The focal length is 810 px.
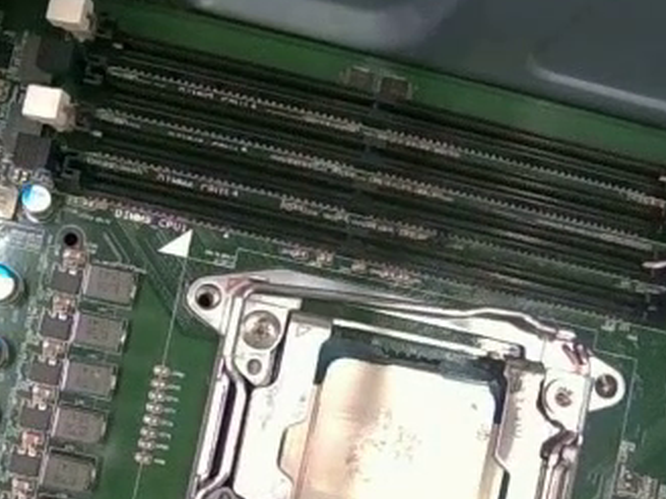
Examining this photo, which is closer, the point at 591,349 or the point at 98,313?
the point at 98,313

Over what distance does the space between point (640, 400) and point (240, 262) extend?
100 mm

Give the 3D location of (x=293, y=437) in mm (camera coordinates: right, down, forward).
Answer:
(-9, 41, 173)

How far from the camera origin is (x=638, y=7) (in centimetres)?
16.3

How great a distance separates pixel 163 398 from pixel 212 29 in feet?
0.279

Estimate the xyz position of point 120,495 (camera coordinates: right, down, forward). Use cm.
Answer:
(-4.7, 5.4, 16.9)

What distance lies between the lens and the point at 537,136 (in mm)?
199

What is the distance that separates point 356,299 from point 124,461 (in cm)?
6.3

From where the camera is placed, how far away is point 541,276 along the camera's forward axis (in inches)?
7.67

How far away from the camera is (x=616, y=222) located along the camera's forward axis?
0.655 feet

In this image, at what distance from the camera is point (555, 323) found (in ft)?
0.638

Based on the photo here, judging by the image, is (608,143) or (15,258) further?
(608,143)

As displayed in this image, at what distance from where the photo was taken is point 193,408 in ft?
0.574

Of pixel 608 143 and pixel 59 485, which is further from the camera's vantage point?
pixel 608 143

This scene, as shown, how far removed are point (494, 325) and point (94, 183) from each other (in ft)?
0.314

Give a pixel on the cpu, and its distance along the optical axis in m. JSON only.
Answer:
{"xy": [403, 457], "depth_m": 0.175}

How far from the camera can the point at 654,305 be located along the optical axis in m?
0.196

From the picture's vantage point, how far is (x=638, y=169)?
0.665 feet
